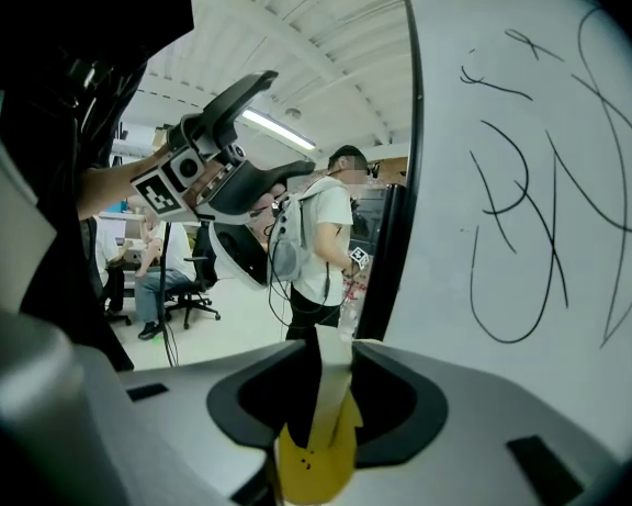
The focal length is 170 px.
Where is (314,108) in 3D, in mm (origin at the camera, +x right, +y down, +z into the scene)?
(-61, -2113, 1973)

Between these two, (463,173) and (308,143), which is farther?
(308,143)

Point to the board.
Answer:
(550, 197)

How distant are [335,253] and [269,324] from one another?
1582 millimetres

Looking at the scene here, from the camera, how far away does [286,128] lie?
201.4 centimetres

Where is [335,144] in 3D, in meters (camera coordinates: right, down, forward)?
(0.346, -2.133, 2.895)

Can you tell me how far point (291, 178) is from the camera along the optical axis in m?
0.183

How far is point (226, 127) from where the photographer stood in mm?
144

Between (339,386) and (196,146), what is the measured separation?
25.7cm

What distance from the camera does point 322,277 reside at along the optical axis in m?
0.681

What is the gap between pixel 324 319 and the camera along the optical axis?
70.5cm

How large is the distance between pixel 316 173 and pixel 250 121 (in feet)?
5.380

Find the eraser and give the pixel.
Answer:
[314,452]

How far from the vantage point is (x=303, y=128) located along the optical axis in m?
2.553

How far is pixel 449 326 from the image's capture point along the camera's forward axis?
8.3 cm

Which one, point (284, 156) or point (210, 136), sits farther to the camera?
point (284, 156)

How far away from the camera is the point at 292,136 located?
2171 millimetres

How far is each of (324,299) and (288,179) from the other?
579mm

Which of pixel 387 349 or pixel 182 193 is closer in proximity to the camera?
pixel 387 349
